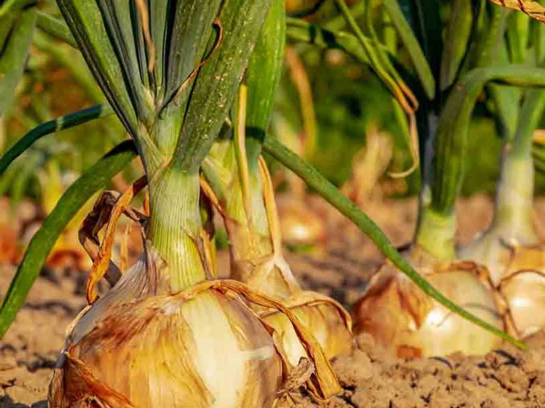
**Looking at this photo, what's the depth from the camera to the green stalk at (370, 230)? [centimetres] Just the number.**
63.0

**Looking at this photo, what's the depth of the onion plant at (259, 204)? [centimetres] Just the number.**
66.5

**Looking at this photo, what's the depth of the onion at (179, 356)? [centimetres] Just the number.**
57.8

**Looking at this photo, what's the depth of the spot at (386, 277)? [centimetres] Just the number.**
73.7

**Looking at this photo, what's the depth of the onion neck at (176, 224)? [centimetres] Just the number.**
60.0

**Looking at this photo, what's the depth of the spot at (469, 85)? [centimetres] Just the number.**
67.7

